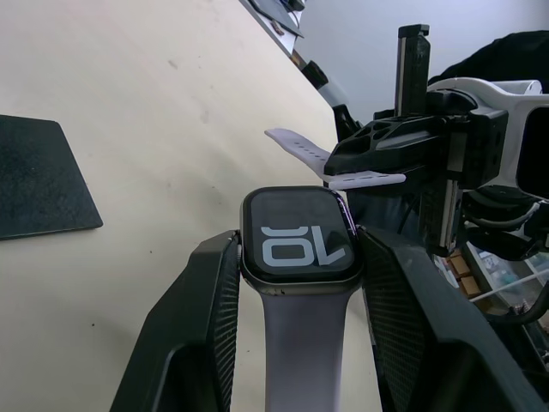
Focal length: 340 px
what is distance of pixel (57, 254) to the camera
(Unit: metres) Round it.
0.13
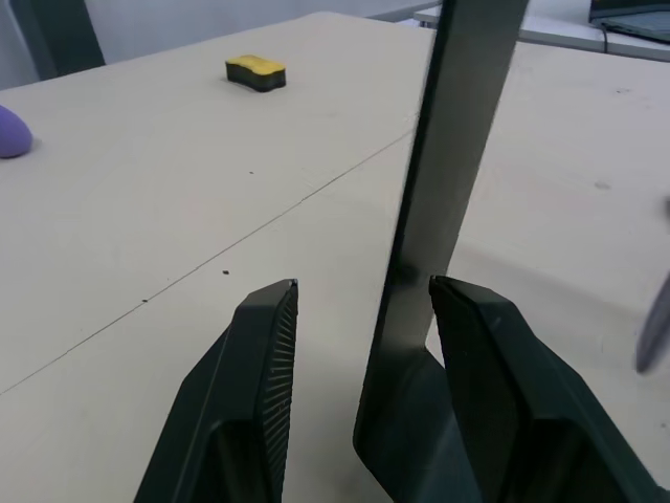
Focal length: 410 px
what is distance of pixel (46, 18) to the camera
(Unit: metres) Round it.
0.62
